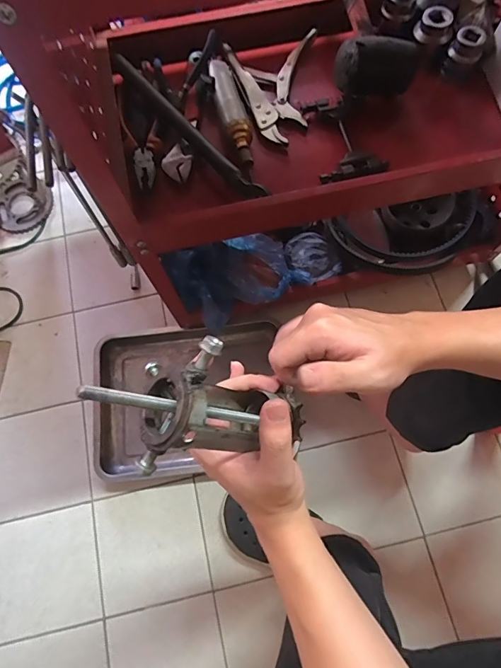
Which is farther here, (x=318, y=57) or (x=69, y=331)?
(x=69, y=331)

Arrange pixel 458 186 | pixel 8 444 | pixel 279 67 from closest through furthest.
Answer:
pixel 458 186 < pixel 279 67 < pixel 8 444

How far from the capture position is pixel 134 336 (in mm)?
823

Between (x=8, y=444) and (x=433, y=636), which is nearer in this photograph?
(x=433, y=636)

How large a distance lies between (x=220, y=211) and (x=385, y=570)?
0.677 meters

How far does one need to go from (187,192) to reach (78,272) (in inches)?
18.20

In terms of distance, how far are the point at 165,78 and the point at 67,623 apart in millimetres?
918

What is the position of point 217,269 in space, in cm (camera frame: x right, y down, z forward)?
(-6.0, -11.8, 74.1)

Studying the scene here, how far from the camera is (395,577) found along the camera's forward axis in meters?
0.727

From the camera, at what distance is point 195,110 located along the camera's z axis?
585 millimetres

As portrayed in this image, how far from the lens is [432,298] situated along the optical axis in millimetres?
889

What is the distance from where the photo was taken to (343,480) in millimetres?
786

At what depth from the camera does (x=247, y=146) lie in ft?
1.823

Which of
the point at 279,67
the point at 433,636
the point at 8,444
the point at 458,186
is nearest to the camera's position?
the point at 458,186

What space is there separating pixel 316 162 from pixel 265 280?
0.249 meters

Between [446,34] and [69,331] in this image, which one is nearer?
[446,34]

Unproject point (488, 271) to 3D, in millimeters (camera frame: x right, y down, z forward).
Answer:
(496, -130, 849)

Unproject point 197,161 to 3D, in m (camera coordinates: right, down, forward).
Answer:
(-0.073, -0.238, 0.562)

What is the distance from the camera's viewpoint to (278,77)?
60.4cm

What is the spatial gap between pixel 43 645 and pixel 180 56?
0.993m

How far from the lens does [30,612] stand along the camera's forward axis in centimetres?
72.1

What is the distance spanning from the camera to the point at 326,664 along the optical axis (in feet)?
0.818

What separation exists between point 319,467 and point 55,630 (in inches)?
21.50
